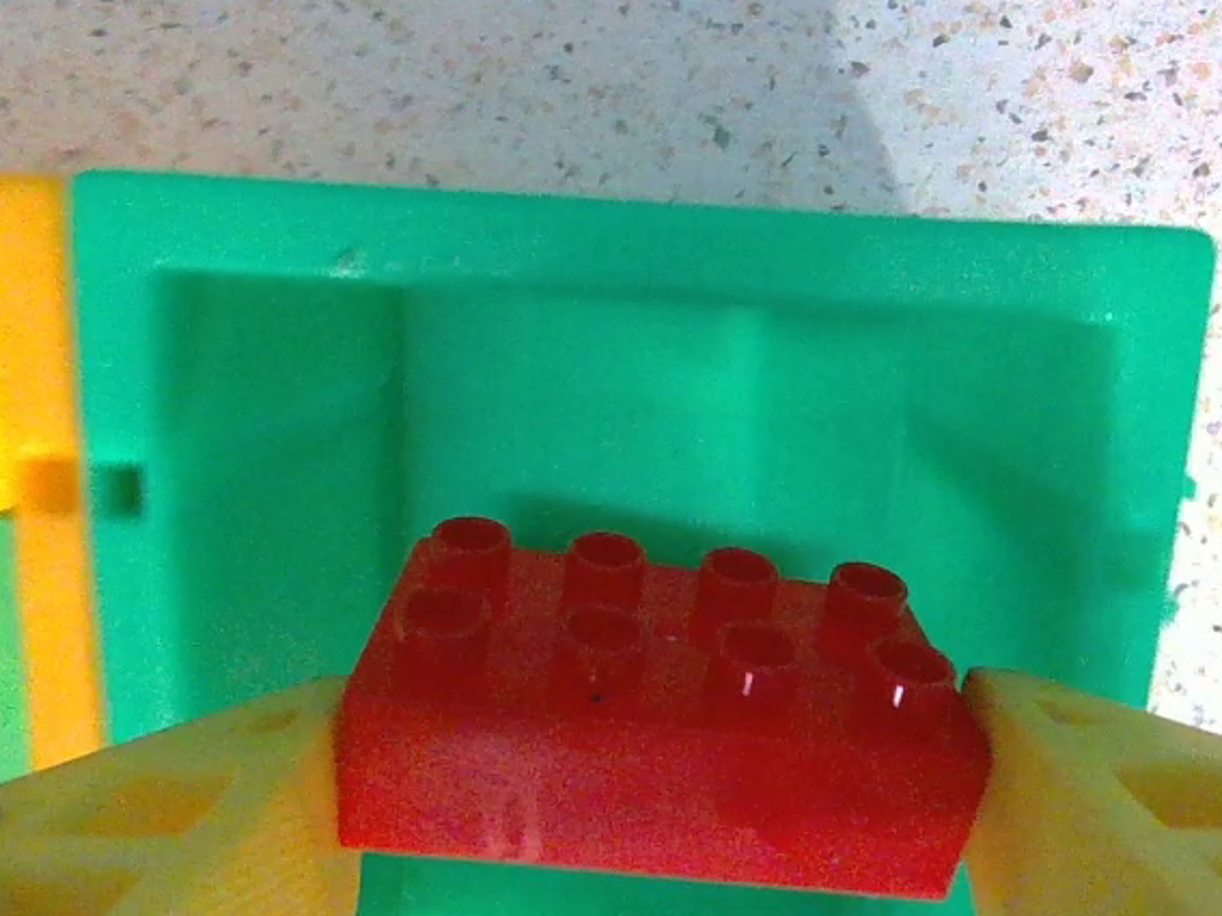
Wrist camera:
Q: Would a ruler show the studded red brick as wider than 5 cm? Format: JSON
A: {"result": false}
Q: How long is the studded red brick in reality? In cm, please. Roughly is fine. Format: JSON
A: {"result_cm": 6}
